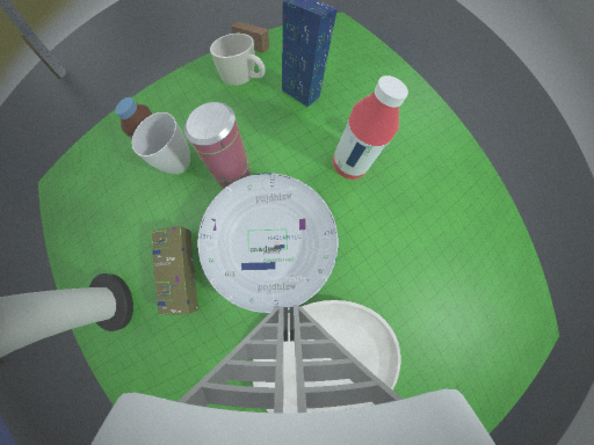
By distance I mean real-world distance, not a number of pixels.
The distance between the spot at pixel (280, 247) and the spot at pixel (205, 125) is 18 centimetres.
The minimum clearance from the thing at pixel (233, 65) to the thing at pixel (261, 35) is 4 centimetres.
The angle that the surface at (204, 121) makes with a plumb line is 90°.
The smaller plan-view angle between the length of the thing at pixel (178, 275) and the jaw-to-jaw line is 82°.
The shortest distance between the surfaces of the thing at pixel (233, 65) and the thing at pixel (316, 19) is 3 centimetres.
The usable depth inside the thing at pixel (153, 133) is 8 centimetres.
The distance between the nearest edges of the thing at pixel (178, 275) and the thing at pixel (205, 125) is 8 centimetres.
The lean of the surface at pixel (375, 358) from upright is 87°.
